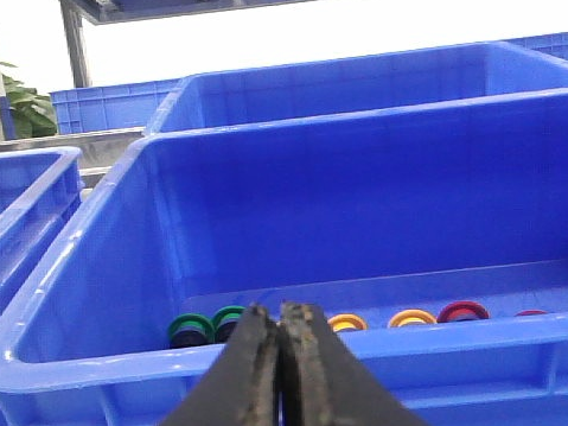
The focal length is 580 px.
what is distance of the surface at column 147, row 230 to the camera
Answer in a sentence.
The surface at column 147, row 230 sits about 45.6 cm away.
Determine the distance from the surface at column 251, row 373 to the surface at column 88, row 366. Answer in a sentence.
The distance is about 14.3 cm.
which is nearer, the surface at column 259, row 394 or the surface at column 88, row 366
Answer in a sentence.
I'd say the surface at column 259, row 394.
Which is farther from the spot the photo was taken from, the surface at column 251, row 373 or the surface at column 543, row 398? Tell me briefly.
The surface at column 543, row 398.
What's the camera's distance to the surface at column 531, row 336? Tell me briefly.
Close to 20.2 cm.
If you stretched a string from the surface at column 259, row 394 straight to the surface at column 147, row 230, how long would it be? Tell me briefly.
Roughly 38.6 cm in a straight line.
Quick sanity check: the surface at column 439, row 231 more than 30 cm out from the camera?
yes
